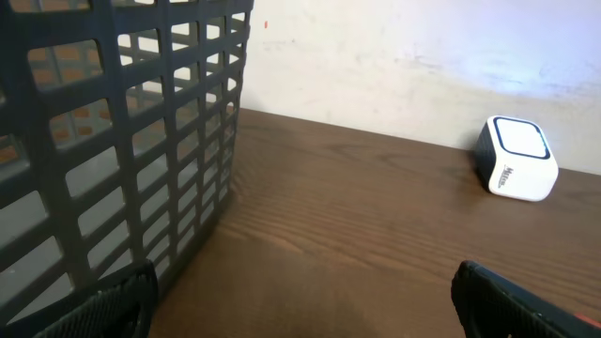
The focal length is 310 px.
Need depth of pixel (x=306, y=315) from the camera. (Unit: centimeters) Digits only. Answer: 26.1
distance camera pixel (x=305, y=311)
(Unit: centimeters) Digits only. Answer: 26.5
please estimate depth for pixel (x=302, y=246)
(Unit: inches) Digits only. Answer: 12.9
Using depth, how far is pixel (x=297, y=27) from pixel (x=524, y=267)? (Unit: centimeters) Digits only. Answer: 49.1
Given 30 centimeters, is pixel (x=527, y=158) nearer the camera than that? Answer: no
